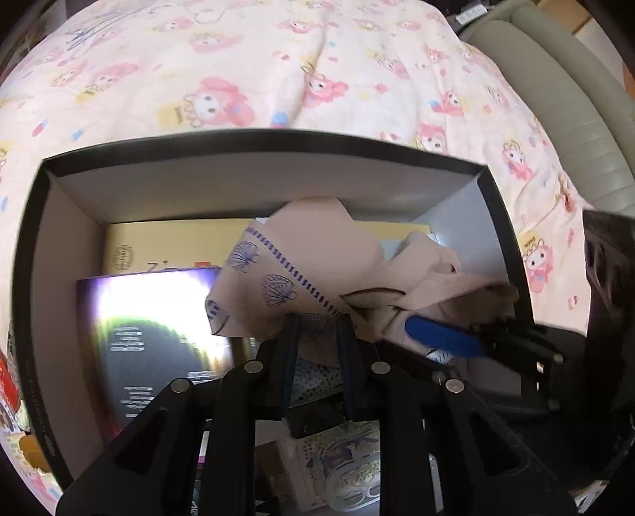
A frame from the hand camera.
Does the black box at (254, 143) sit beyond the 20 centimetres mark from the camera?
no
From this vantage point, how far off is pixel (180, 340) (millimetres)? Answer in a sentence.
The estimated depth of pixel (180, 340) from the camera is 110 millimetres.
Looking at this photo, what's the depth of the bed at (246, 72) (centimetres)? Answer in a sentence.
The estimated depth of the bed at (246, 72) from the camera is 22.1 centimetres.
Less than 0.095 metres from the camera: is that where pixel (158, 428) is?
yes
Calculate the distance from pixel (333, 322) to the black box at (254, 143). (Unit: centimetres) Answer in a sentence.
The segment joining pixel (333, 322) and the black box at (254, 143) has a length of 9.8 centimetres.
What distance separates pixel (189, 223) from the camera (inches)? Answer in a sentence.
The camera is separated from pixel (189, 223) by 5.9 inches.
